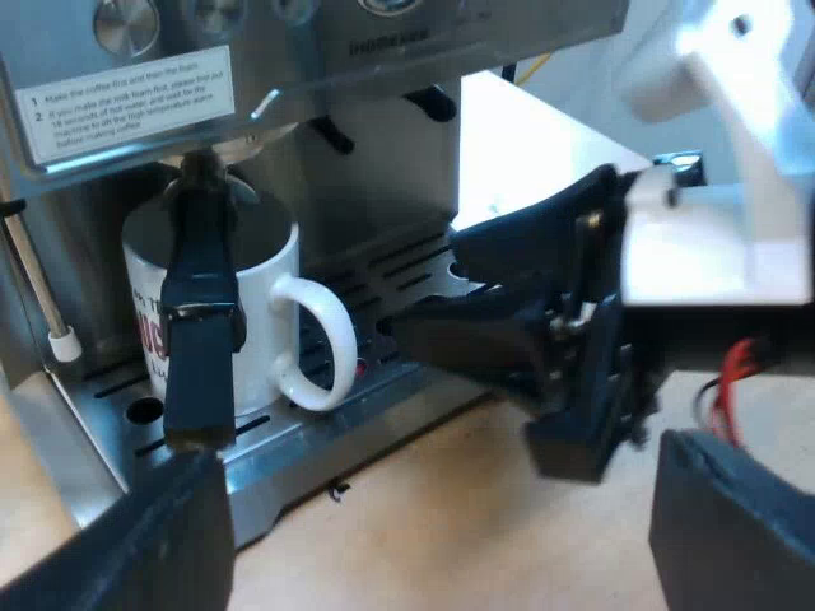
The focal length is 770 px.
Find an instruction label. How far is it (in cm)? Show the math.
Pixel: (127, 102)
Edges: (23, 129), (234, 85)
Apparent span = sqrt((234 - 23)**2 + (129 - 85)**2) = 216 px
Real span ~ 6.9 cm
Distance = focal length * real span / apparent span = 770 * 6.9 / 216 = 24.6 cm
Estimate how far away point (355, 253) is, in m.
0.513
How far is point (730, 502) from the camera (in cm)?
9.4
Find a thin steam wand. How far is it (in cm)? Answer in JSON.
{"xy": [35, 265], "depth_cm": 35.6}
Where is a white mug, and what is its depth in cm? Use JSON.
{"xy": [262, 306], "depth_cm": 35.8}
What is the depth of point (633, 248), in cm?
23.9
